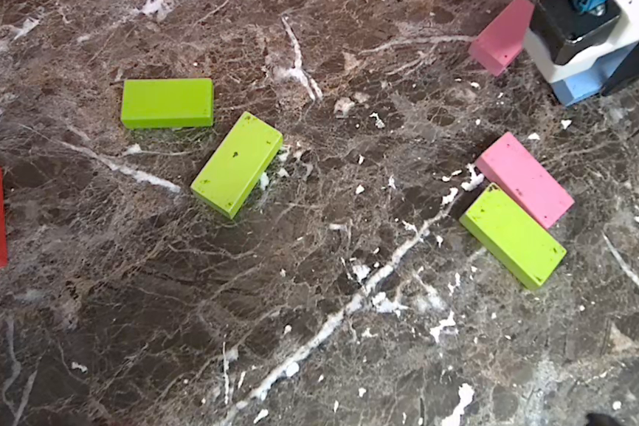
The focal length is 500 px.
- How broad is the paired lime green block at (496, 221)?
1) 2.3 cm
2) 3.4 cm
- 2
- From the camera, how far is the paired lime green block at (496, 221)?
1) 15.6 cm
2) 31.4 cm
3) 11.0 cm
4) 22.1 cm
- 2
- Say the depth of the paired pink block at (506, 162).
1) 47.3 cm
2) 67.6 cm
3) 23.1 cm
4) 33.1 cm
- 4
